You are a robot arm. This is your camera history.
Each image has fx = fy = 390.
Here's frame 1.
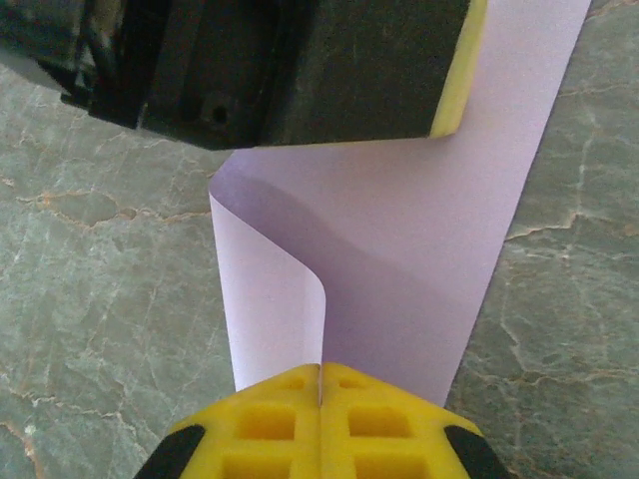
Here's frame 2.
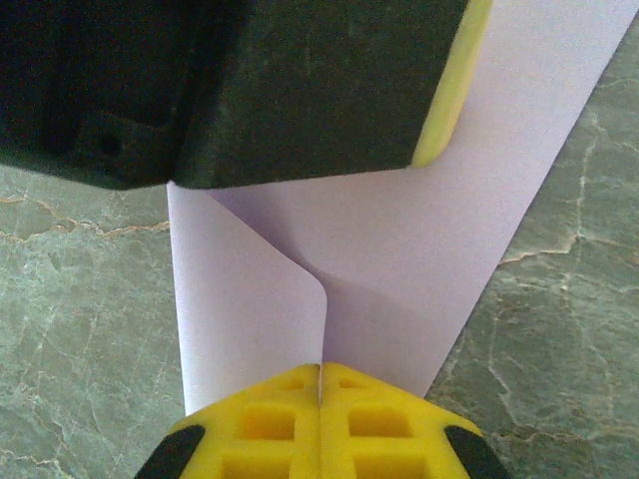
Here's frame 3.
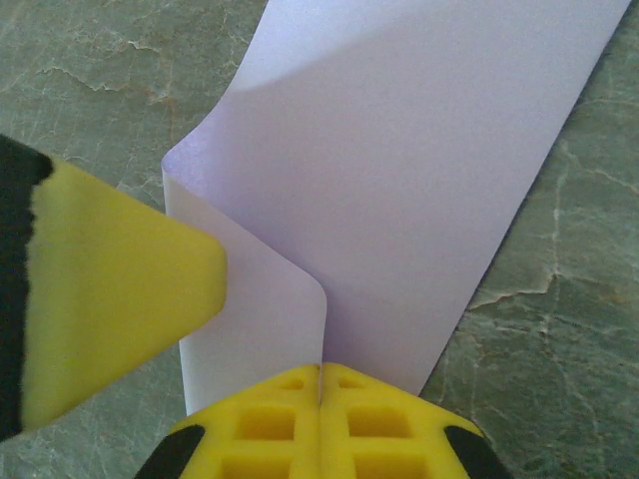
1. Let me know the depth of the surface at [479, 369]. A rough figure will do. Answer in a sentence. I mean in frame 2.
The estimated depth of the surface at [479, 369] from the camera is 8 centimetres.
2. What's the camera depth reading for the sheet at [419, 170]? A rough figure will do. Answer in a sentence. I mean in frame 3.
The range from the camera to the sheet at [419, 170] is 10 centimetres.
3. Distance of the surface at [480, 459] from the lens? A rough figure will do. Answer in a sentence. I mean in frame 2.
In camera coordinates, the surface at [480, 459] has a depth of 6 centimetres.
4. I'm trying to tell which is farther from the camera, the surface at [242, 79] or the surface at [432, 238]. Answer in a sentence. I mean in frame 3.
Between the surface at [242, 79] and the surface at [432, 238], the object deeper in the scene is the surface at [242, 79].
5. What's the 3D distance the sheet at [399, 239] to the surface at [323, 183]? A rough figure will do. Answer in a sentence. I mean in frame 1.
A straight line from the sheet at [399, 239] to the surface at [323, 183] would be 3 centimetres long.
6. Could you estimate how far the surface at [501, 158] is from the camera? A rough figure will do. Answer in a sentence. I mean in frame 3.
Seen from the camera, the surface at [501, 158] lies at a depth of 9 centimetres.
